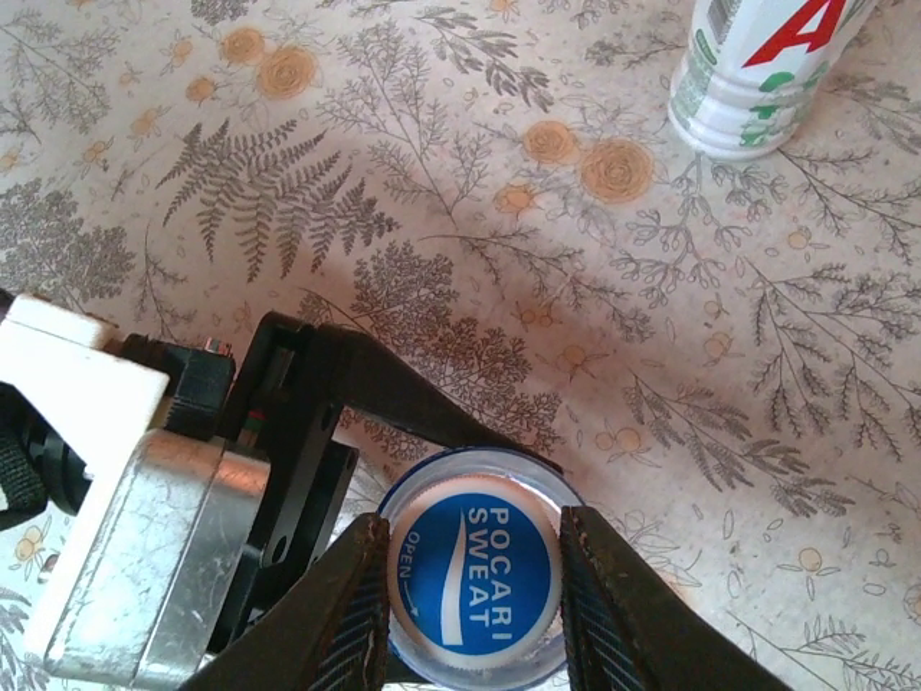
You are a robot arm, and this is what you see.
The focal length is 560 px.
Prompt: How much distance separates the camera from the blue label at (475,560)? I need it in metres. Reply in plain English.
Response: The z-distance from the camera to the blue label at (475,560) is 0.090 metres.

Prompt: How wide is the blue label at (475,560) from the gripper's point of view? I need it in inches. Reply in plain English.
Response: To grasp the blue label at (475,560), the gripper must open about 1.0 inches.

